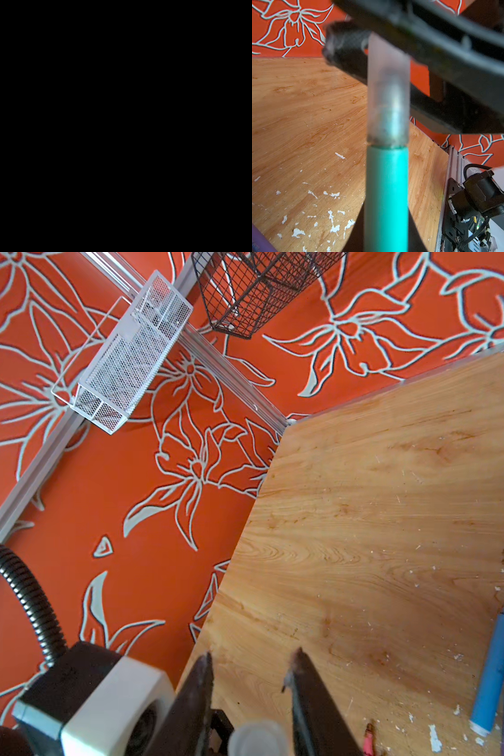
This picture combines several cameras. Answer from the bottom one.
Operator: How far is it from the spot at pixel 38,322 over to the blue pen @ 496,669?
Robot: 819 mm
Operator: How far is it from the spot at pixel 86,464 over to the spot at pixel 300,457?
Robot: 455 mm
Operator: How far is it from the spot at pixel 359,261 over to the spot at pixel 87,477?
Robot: 590 mm
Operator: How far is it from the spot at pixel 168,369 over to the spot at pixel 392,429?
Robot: 503 mm
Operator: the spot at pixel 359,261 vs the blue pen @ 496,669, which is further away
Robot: The spot at pixel 359,261
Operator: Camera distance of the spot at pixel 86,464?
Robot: 597 mm
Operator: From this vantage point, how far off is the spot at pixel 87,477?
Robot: 598 mm
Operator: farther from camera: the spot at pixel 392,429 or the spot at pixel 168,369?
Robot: The spot at pixel 168,369
